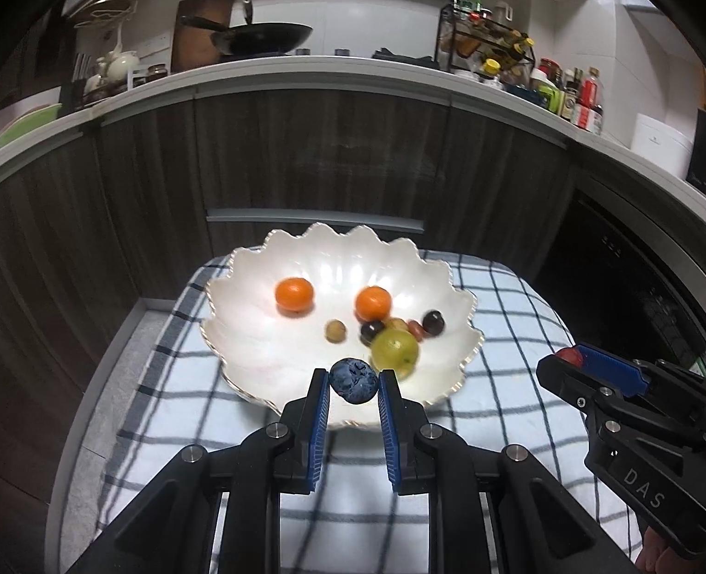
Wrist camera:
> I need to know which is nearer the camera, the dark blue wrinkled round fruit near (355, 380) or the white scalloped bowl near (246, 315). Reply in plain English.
Should be the dark blue wrinkled round fruit.
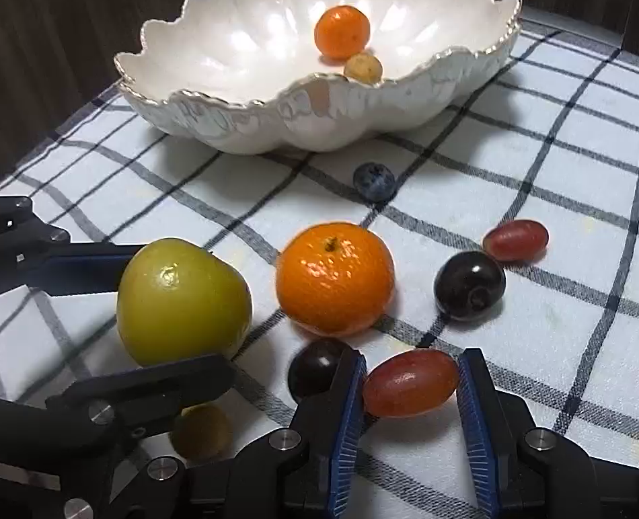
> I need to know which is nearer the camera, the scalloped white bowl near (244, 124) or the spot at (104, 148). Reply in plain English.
Should be the scalloped white bowl near (244, 124).
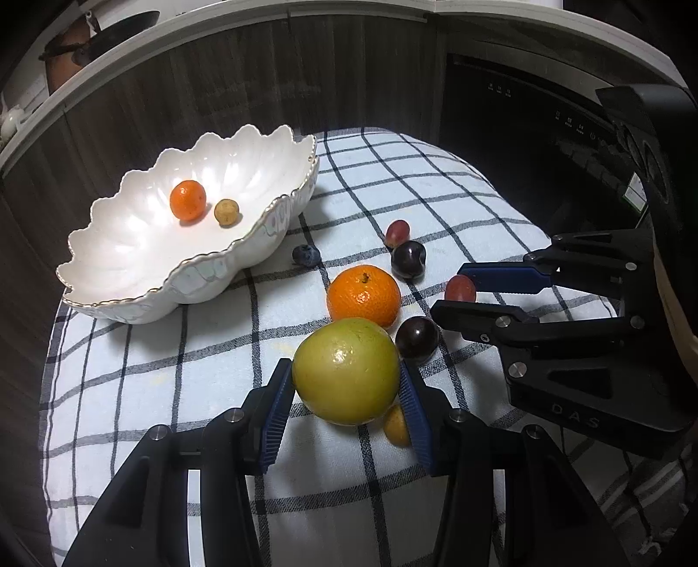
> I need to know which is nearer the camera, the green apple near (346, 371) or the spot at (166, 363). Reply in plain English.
Should be the green apple near (346, 371).
